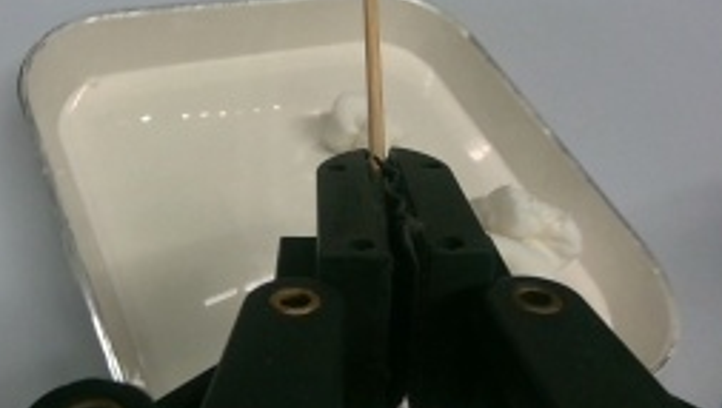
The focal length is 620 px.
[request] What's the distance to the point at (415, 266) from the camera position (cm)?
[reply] I'd say 8.1 cm.
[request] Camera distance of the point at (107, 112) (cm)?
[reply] The point at (107, 112) sits about 17.3 cm away.
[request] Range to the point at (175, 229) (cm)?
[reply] I'd say 16.0 cm.
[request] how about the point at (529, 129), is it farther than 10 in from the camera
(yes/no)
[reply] no
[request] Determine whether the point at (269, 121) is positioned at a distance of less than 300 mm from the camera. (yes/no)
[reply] yes
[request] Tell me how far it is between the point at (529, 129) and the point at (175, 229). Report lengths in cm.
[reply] I get 12.0 cm.
